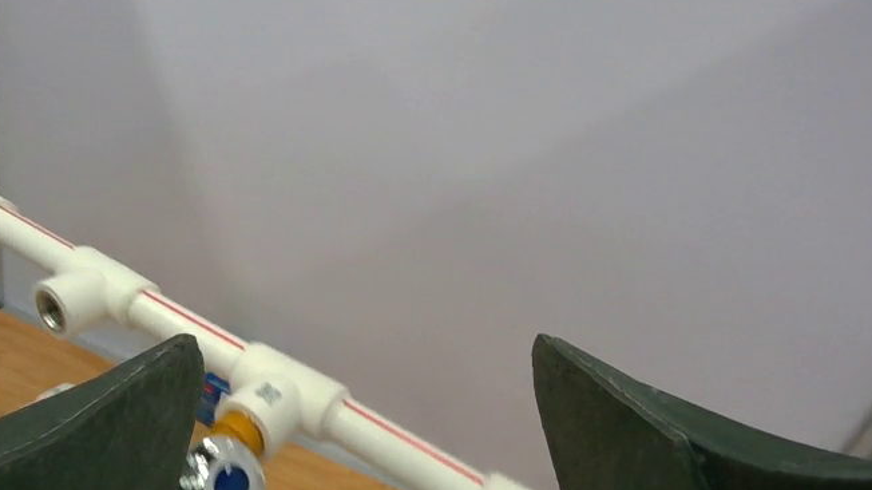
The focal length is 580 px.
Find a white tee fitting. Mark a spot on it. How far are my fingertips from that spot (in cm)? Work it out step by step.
Where the fingertips would meet: at (349, 347), depth ≈ 14.9 cm
White tee fitting: at (96, 287), depth ≈ 35.7 cm
Ahead = object depth − fingertip depth = 35.7 − 14.9 = 20.8 cm
Right of the fingertips ≈ -16.6 cm
Down from the fingertips ≈ -1.2 cm
Total distance = √(ahead² + right² + down²) = √(20.8² + (-16.6)² + (-1.2)²) = 26.6 cm
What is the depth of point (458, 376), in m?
0.750
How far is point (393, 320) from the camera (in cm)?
75.4
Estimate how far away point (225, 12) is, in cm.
69.2
